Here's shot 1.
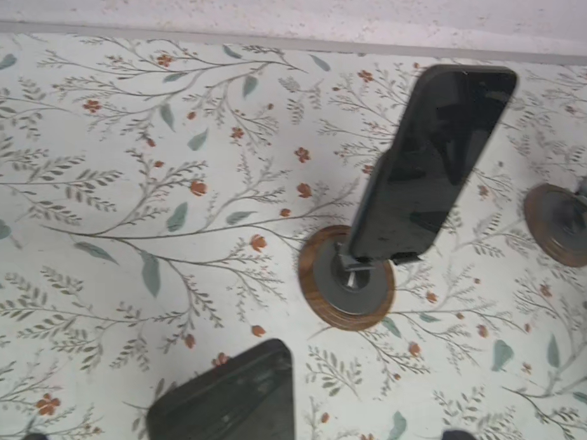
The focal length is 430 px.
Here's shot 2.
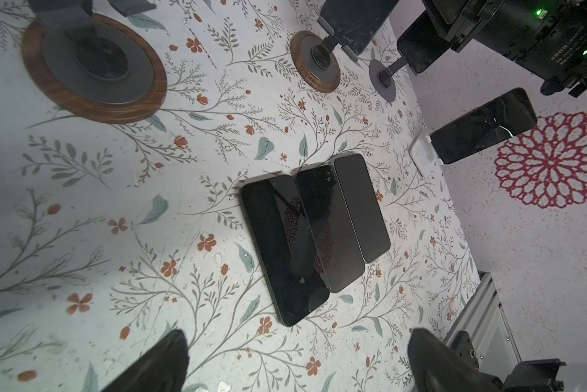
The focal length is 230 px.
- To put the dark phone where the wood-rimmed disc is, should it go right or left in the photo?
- Left.
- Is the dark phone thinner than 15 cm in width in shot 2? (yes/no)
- Yes.
